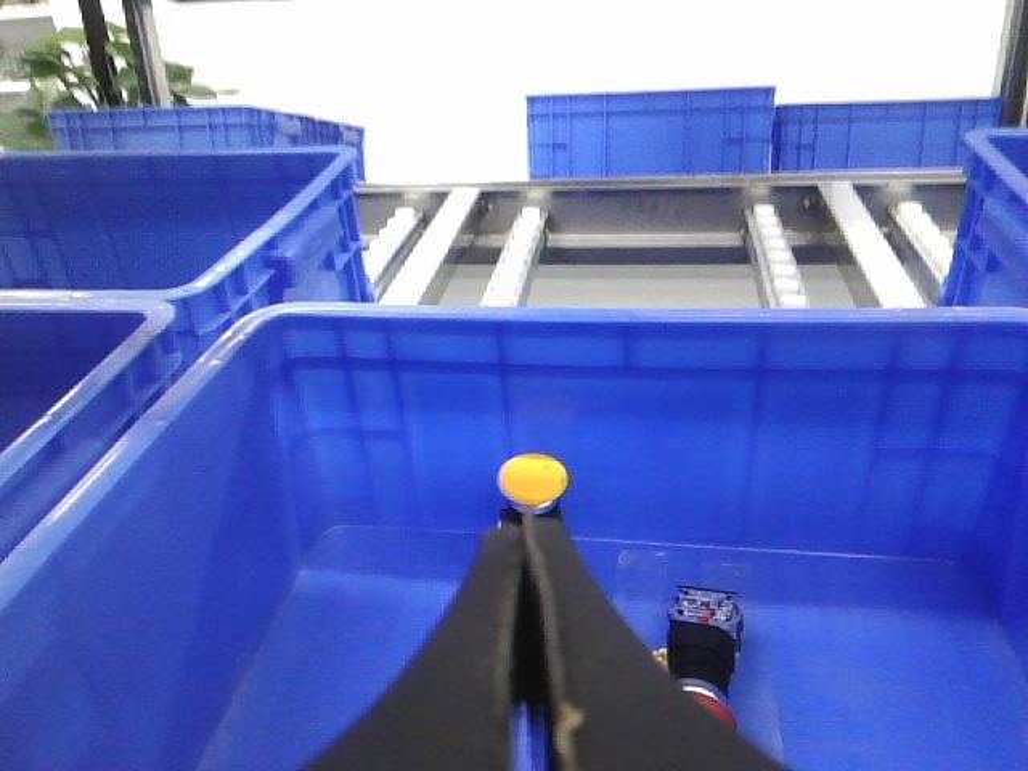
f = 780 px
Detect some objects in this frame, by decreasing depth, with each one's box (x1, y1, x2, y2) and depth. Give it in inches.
blue plastic bin: [774, 98, 1001, 170]; 49.3 in
blue plastic bin: [527, 87, 774, 178]; 43.6 in
metal roller rack: [358, 170, 965, 308]; 33.9 in
blue plastic bin: [0, 148, 373, 363]; 30.4 in
blue plastic bin: [940, 128, 1028, 307]; 22.0 in
blue plastic bin: [0, 292, 180, 561]; 18.5 in
blue plastic bin: [0, 305, 1028, 771]; 16.5 in

